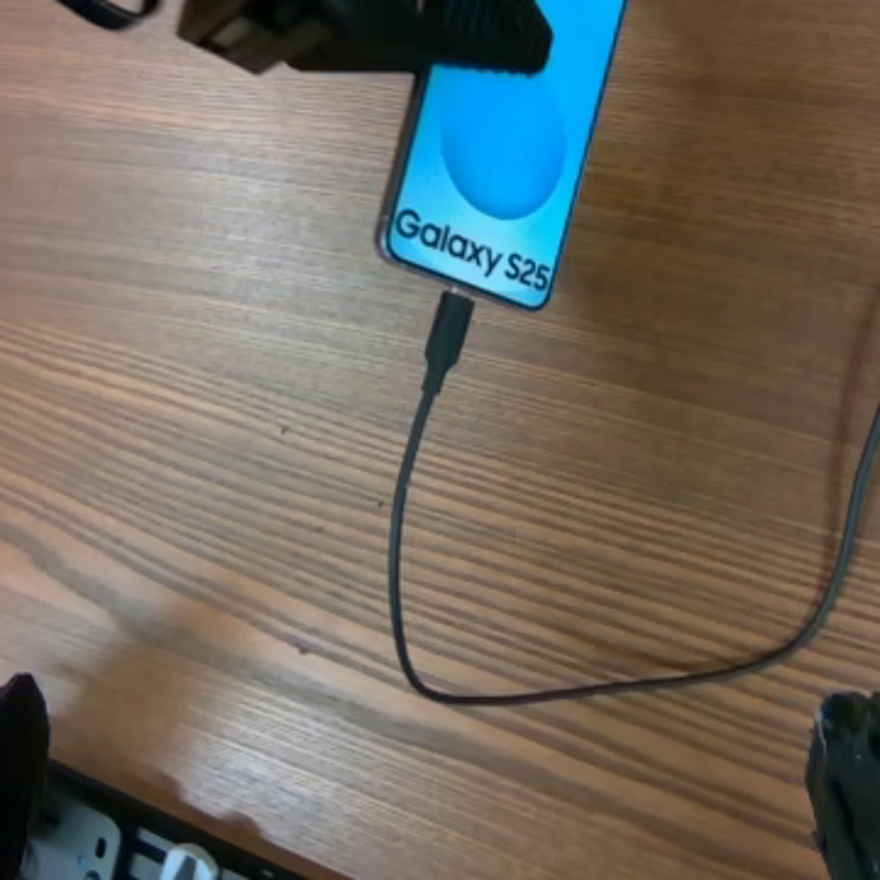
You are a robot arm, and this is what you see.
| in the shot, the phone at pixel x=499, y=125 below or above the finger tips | above |
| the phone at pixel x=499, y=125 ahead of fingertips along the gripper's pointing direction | 21cm |
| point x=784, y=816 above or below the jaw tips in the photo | below |
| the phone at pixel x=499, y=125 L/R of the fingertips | right |
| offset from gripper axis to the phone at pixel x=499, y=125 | right 2cm, up 6cm |
